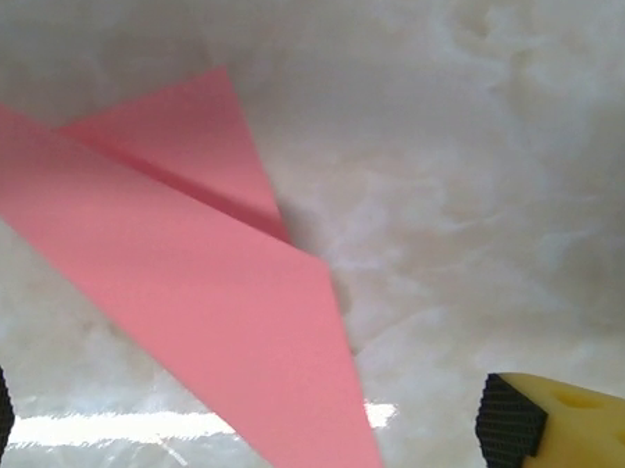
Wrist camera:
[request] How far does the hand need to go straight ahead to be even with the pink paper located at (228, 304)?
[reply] Around 0.067 m
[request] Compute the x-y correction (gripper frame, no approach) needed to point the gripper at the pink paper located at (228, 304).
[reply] Left by 0.005 m, down by 0.031 m
